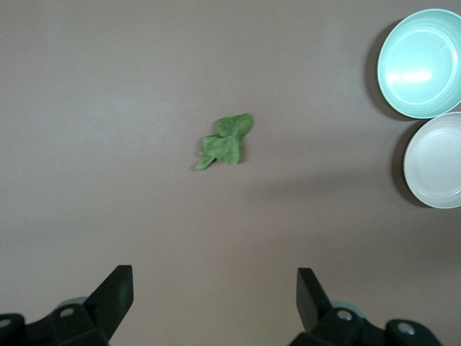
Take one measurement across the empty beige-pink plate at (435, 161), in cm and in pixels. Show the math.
Physical span ≈ 18.2 cm
Opposite edges: (431, 119), (431, 206)
Span in pixels = 206 − 119 = 87 px
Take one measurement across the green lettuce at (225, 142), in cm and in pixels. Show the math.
Physical span ≈ 7.7 cm
Opposite edges: (206, 136), (244, 148)
Span in pixels = √((244 − 206)² + (148 − 136)²) = 40 px
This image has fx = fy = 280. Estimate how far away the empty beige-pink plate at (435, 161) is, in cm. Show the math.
Depth = focal length × physical span ÷ span in pixels = 280 × 18.2 ÷ 87 = 58.6 cm
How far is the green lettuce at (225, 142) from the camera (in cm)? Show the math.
Depth = focal length × physical span ÷ span in pixels = 280 × 7.7 ÷ 40 = 53.9 cm
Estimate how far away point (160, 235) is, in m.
0.587
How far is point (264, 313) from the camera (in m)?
0.629
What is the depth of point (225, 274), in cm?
60.9
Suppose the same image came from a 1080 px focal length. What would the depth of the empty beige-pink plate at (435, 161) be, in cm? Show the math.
Depth = focal length × physical span ÷ span in pixels = 1080 × 18.2 ÷ 87 = 225.9 cm
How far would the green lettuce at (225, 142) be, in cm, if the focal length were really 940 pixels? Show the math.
Depth = focal length × physical span ÷ span in pixels = 940 × 7.7 ÷ 40 = 180.9 cm
